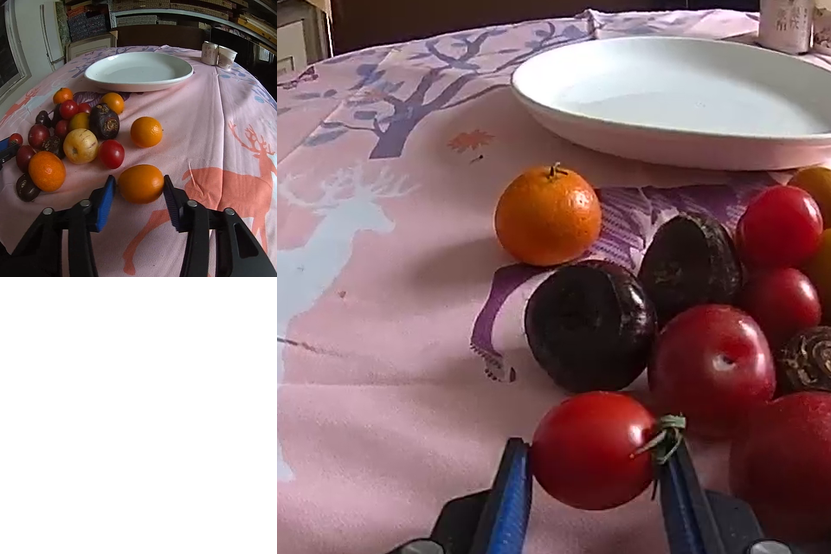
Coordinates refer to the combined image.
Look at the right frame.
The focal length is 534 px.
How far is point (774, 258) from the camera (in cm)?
18.6
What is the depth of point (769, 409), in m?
0.128
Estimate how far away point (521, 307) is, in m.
0.212
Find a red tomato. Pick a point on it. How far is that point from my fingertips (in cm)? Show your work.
Where the fingertips would meet: at (593, 463), depth ≈ 13.1 cm
Red tomato: at (595, 450), depth ≈ 11.2 cm
Forward = object depth - fingertip depth = 11.2 - 13.1 = -1.9 cm
Right of the fingertips ≈ 0.0 cm
Down from the fingertips ≈ -0.8 cm
Straight-line distance = sqrt(forward^2 + right^2 + down^2) = sqrt((-1.9)^2 + 0.0^2 + (-0.8)^2) = 2.1 cm
